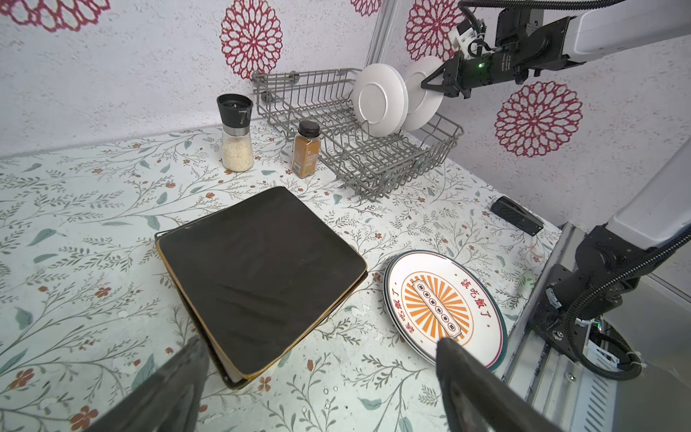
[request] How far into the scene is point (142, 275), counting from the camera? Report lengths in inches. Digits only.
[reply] 12.9
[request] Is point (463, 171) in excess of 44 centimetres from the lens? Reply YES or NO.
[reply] YES
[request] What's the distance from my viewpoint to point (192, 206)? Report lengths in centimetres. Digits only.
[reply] 42.4
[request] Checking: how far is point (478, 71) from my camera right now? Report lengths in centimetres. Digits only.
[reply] 51.7
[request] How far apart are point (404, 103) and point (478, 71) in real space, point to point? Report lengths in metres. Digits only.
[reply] 0.167
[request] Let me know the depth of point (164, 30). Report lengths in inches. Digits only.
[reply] 19.3
